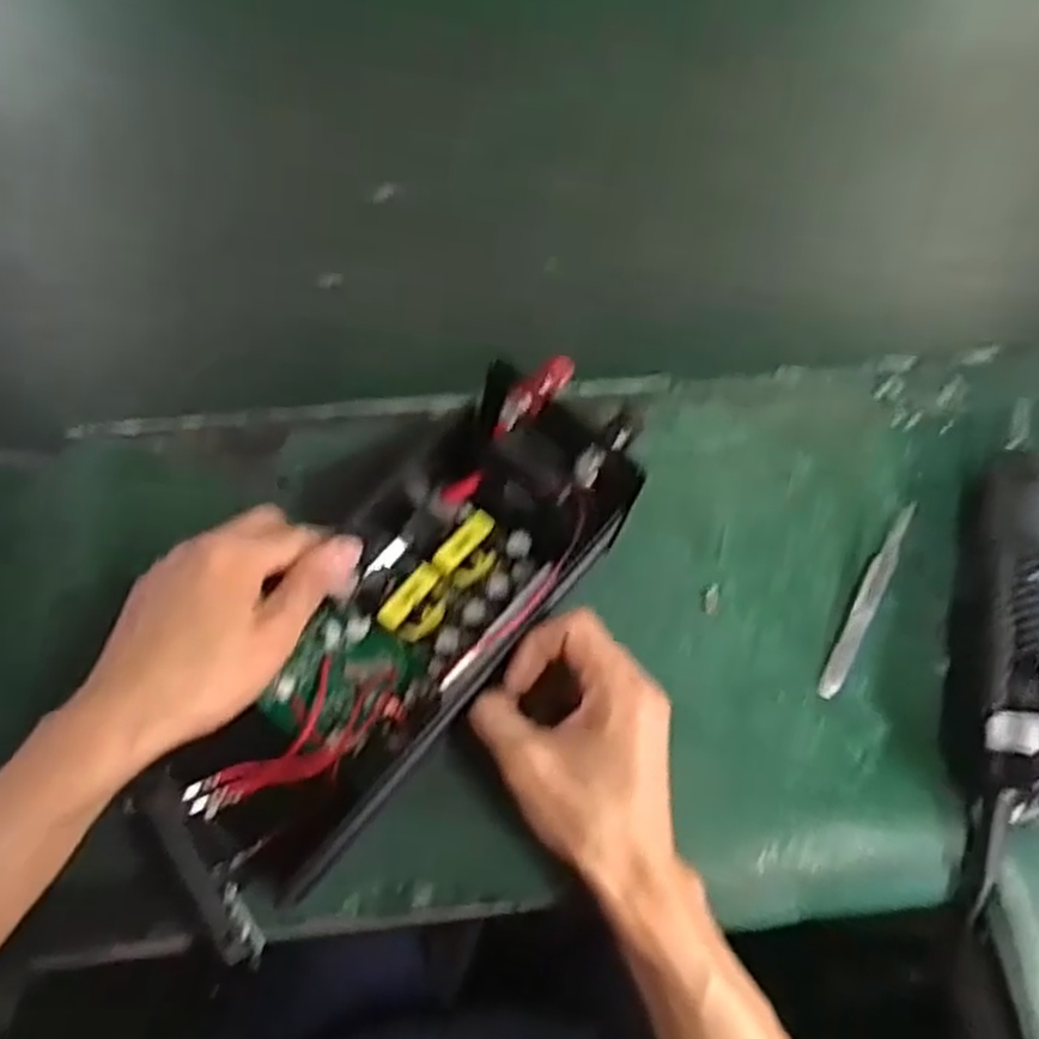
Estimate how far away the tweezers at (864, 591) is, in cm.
47.9
